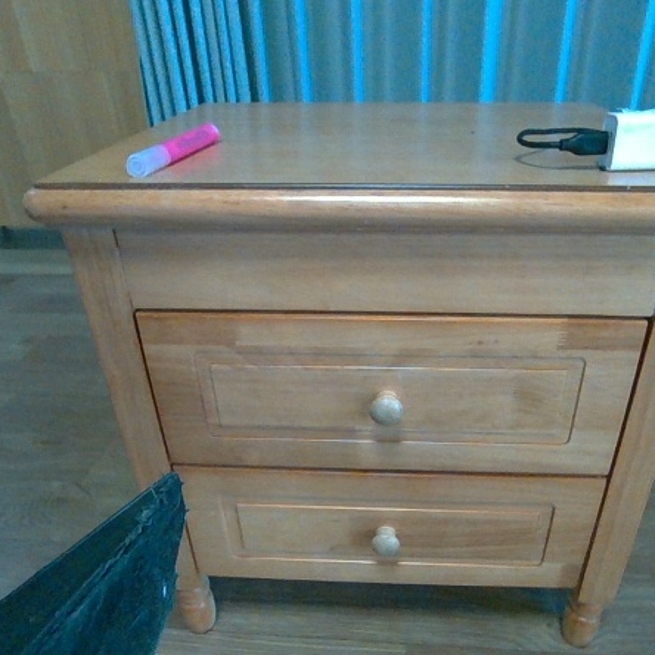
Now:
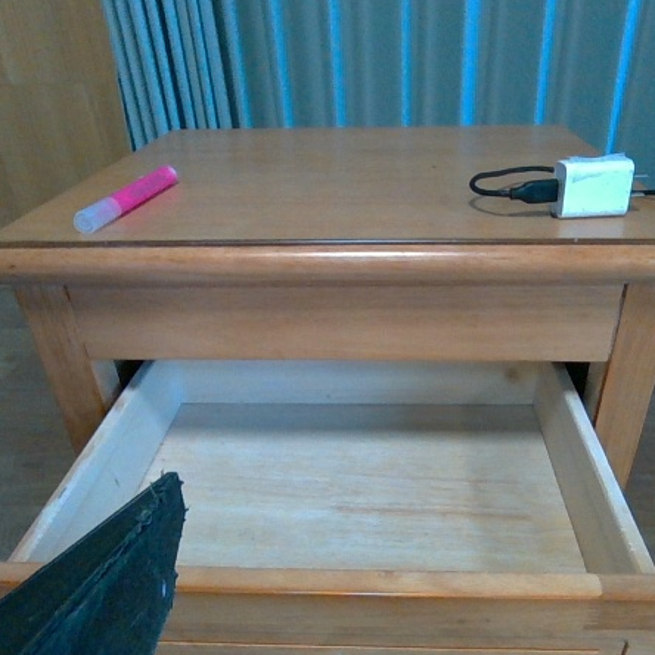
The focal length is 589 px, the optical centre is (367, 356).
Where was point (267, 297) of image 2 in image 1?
[317, 244]
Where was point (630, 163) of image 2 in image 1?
out of view
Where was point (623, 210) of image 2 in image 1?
out of view
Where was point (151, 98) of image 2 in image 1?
[172, 84]
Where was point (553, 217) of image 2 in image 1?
[602, 170]
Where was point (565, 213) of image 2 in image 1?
[614, 165]
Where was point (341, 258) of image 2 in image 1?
[394, 202]
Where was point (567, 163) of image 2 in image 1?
[618, 114]
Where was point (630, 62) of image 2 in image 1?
[651, 54]
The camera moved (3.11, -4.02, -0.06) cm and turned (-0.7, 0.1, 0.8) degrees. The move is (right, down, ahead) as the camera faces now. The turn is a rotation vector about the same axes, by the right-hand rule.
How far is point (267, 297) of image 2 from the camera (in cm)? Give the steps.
Match in image 1: (317, 244)
Lens distortion: small
Corrected for the turn = (317, 244) rotated by (0.7, -0.1, -0.8) degrees = (314, 237)
Parallax in y = 237 - 297 = -60 px
Pixels from centre = 237 - 356 = -119 px
Depth = (focal length · move down - pixels from centre · move ahead) / parallax = (589 · (-4.02) - (-119) · (-0.06)) / (-60) = (-2367.78 - 7.14) / (-60) = -2374.92 / (-60) = 39.6 cm
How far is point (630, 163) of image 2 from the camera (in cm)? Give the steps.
Match in image 1: out of view, so can't triangulate
Depth by eye ≈ 38.3 cm
